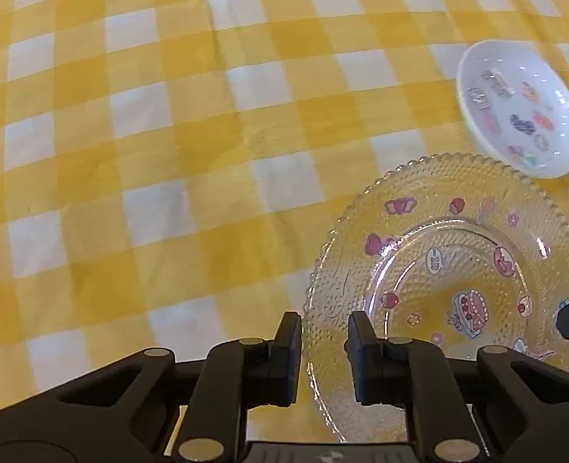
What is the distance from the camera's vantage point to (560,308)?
174 millimetres

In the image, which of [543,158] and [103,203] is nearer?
[103,203]

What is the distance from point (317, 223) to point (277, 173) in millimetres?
31

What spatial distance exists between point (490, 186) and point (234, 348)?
13.6cm

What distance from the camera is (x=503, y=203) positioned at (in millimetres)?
178

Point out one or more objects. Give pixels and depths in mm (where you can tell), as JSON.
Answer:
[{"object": "clear glass plate", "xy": [446, 291]}, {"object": "yellow checked tablecloth", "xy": [95, 92], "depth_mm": 206}, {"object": "small white dish", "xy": [520, 108], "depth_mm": 239}]

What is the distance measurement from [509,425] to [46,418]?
0.279 feet

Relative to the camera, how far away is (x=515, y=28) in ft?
0.867

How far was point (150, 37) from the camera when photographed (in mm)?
218

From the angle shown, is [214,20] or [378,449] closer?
[378,449]

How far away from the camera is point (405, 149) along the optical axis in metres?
0.222

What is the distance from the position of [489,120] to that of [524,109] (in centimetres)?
3.5

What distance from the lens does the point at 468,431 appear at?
6.3 centimetres

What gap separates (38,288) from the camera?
0.586 feet

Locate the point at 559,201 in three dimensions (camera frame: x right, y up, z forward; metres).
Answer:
(0.168, 0.018, 0.230)

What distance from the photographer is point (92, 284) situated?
0.601 ft

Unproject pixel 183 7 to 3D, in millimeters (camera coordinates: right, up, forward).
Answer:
(-62, 129, 226)

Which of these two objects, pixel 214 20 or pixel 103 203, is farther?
pixel 214 20
